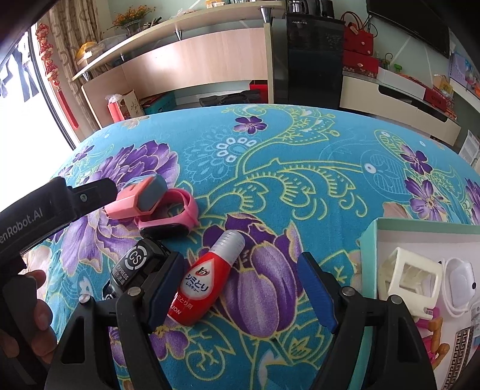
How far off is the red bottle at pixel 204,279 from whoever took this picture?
Approximately 0.106 m.
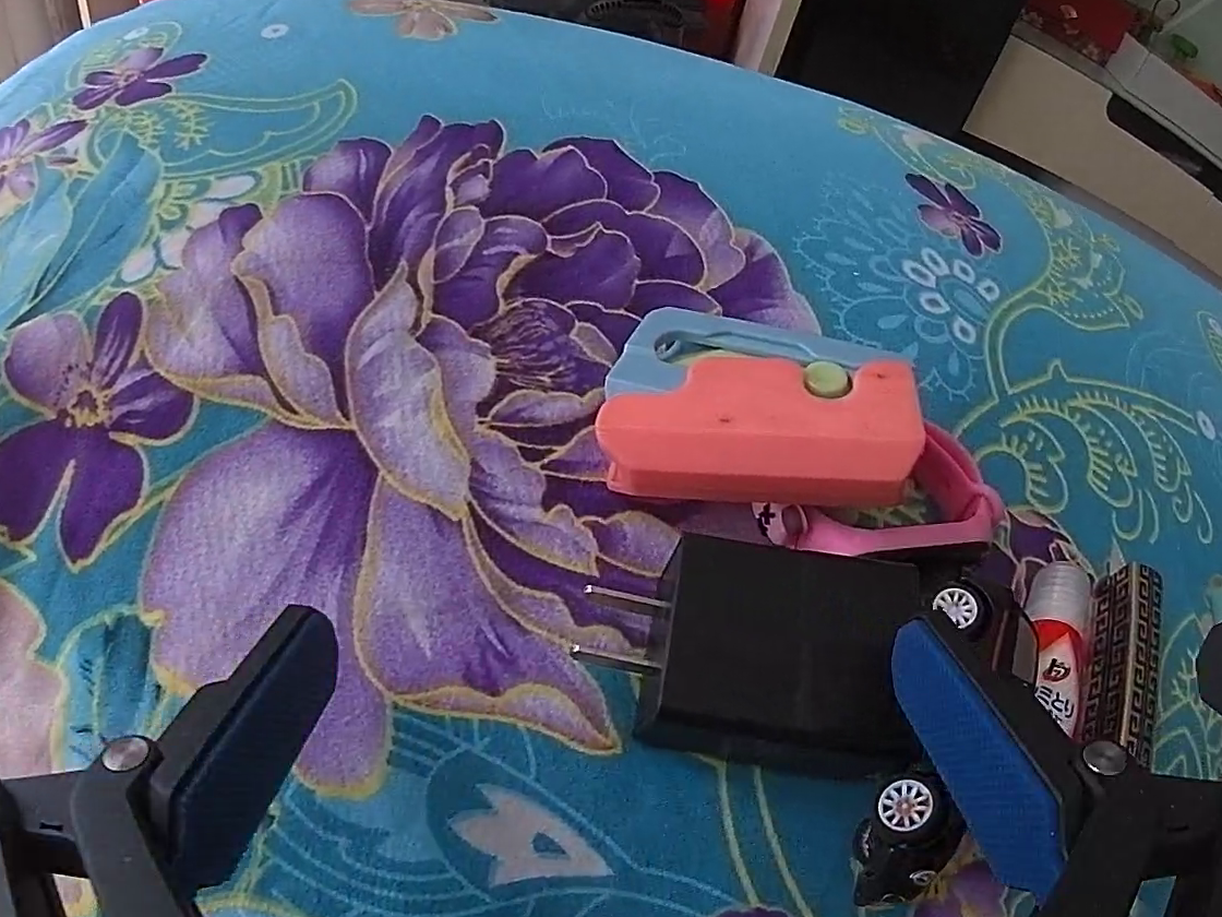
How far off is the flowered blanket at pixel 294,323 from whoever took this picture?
Approximately 0.159 m.
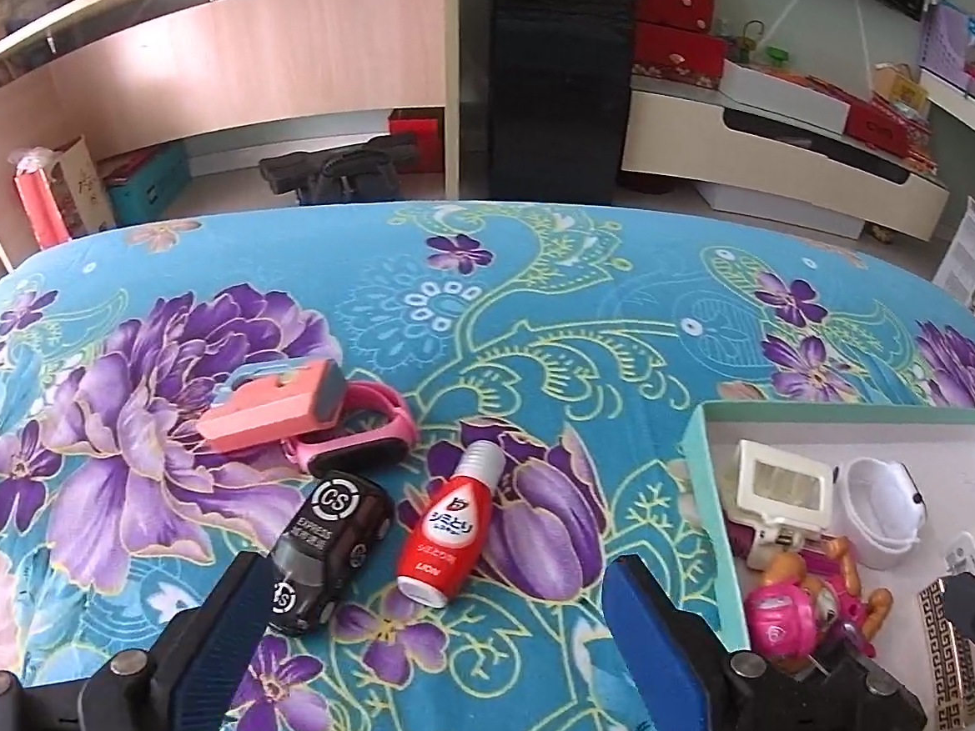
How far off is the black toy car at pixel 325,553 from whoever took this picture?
Approximately 0.178 m.
